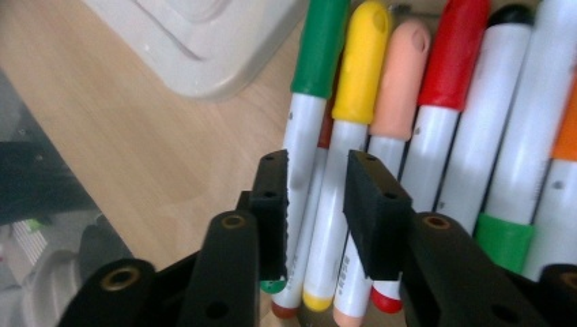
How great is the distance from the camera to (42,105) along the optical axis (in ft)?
0.76

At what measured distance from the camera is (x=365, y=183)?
0.268ft

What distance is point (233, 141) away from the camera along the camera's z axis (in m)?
0.17

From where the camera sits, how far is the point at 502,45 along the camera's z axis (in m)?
0.11

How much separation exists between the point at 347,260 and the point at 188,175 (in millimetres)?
109

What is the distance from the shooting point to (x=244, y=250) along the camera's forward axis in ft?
0.20

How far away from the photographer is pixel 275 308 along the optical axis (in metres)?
0.15

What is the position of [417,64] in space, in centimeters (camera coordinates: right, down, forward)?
(5.1, -3.9, 11.7)

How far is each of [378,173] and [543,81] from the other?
0.08 m

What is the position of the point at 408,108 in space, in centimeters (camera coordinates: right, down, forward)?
(4.9, -2.2, 11.9)

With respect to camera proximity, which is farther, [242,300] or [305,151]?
[305,151]

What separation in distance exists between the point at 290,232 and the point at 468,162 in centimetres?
7.8

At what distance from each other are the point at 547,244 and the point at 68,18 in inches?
12.08

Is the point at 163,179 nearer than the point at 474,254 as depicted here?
No

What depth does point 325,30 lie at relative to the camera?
0.377 feet

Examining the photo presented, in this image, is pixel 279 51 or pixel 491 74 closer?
pixel 491 74

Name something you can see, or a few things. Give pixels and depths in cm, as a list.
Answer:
- yellow-capped marker (349, 136): 12.4 cm

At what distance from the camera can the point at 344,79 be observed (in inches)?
4.75
